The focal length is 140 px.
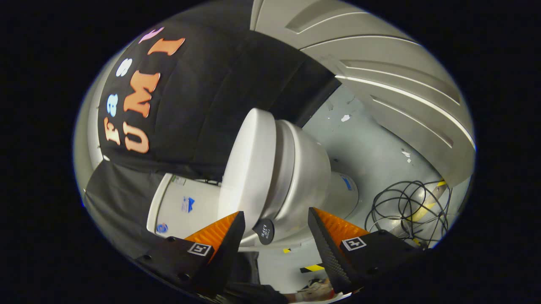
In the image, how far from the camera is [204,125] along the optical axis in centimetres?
97.7

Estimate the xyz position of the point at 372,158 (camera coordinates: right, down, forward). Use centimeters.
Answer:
(37.9, 0.1, 44.6)

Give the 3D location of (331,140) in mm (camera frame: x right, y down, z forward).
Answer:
(288, -102, 662)

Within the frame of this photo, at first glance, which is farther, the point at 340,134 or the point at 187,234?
the point at 340,134

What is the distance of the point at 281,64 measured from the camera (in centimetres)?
73.2

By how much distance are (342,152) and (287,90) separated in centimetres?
64.8

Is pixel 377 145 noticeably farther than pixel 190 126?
No

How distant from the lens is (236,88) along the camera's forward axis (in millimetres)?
818

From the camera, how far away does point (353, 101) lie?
582 millimetres

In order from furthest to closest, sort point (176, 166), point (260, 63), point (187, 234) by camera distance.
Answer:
1. point (176, 166)
2. point (260, 63)
3. point (187, 234)

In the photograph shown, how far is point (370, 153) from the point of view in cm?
45.9

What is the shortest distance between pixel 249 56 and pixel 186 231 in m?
1.142

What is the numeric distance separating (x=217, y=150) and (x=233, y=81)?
707 mm

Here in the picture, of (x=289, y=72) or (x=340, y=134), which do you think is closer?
(x=340, y=134)

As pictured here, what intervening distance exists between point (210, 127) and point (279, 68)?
2.404 ft

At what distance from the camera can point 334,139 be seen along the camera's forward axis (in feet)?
2.137

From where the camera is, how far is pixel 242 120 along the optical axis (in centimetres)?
101.3

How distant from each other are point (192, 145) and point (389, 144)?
1.367 meters

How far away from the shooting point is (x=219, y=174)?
4.562 feet

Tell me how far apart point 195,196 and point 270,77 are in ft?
3.099

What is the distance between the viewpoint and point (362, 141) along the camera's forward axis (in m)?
0.504

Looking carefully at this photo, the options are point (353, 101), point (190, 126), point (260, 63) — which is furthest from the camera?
point (190, 126)

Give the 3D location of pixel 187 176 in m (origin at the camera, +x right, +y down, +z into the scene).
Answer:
(-0.918, 0.227, 1.233)
